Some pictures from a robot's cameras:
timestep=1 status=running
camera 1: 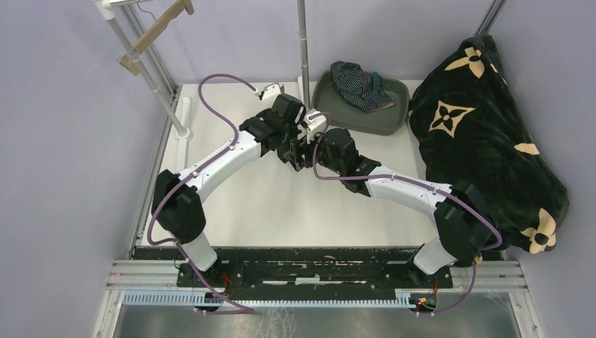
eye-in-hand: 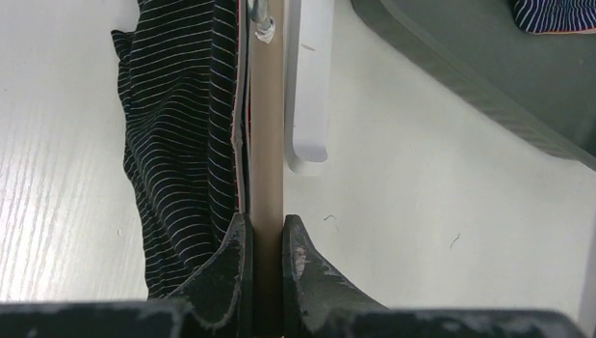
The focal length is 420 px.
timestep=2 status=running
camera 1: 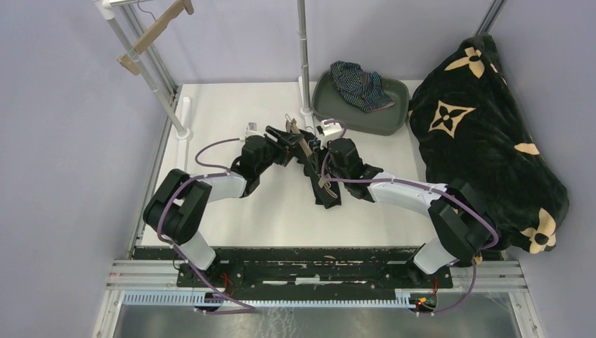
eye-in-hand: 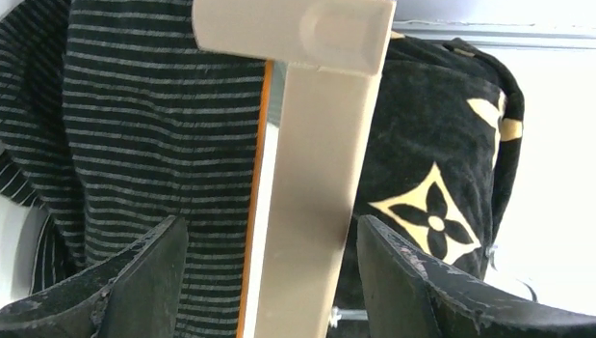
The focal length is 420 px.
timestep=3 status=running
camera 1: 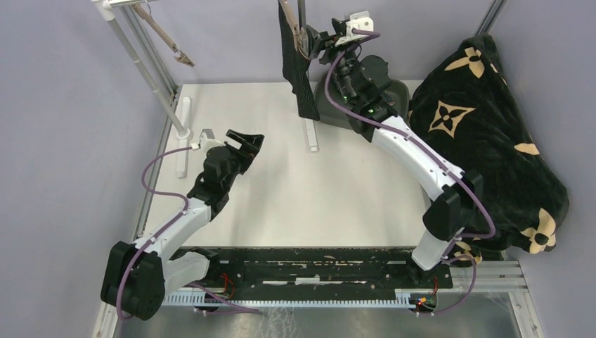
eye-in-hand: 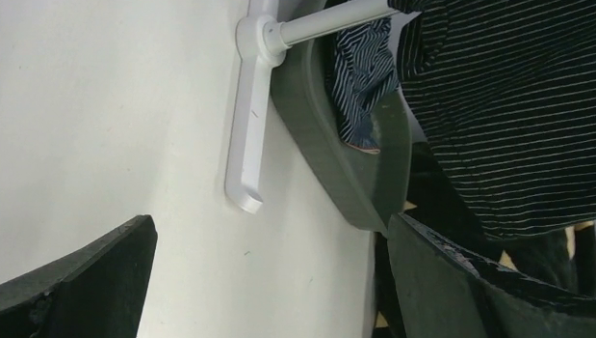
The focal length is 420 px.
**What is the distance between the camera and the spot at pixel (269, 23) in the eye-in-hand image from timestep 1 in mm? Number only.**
120

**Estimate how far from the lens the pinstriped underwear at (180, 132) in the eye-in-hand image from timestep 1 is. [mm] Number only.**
204

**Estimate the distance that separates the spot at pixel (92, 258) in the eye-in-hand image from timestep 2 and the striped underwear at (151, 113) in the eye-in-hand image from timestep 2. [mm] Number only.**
75

